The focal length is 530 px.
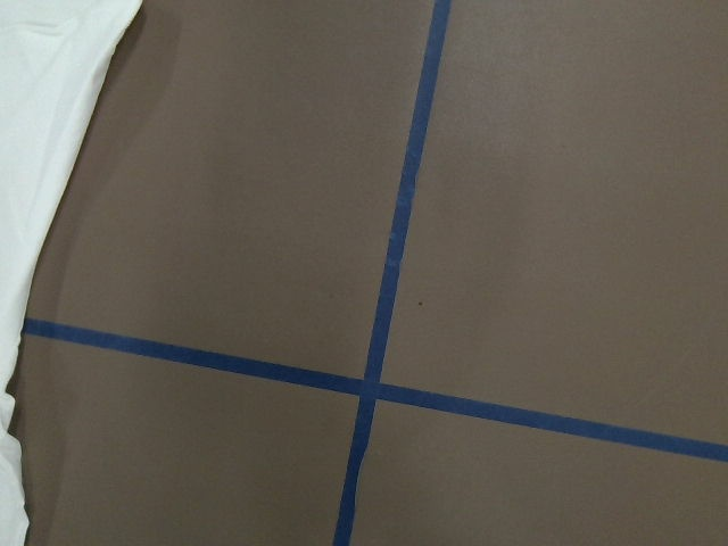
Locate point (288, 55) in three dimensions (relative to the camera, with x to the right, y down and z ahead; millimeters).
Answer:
(-47, -133, 324)

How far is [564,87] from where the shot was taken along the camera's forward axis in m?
0.319

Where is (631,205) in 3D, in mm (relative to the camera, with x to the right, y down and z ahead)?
(161, -40, 317)

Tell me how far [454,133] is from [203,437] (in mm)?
240

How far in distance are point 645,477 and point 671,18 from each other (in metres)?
0.277

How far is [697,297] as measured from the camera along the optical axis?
0.315 metres

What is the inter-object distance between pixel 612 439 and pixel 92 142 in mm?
366

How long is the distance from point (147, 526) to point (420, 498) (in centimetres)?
16.7

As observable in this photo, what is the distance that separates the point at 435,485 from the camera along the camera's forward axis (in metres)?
0.317

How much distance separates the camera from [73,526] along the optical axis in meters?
0.322

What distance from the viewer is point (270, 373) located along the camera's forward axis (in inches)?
12.62

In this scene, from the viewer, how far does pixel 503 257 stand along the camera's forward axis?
0.318 metres

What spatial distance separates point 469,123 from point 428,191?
0.159 feet

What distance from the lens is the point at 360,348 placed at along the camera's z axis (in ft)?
1.048

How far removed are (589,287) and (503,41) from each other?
0.158 m

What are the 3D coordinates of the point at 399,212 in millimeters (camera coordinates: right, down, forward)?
(21, -36, 320)

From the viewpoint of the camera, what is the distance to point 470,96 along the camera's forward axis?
0.320 m

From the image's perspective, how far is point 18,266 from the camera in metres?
0.319
